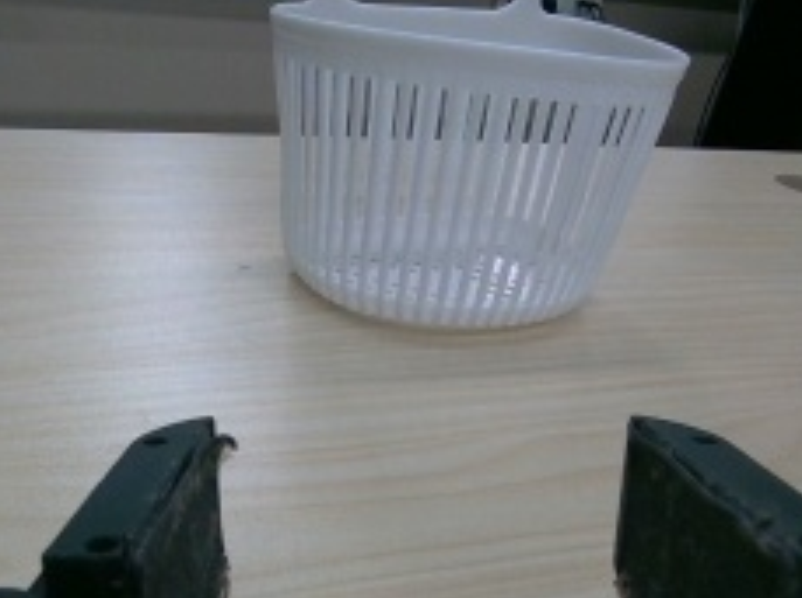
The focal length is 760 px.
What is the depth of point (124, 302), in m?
0.27
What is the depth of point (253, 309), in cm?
27.7
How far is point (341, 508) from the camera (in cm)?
19.2
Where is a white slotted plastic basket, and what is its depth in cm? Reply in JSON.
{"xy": [471, 120], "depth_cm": 23.0}
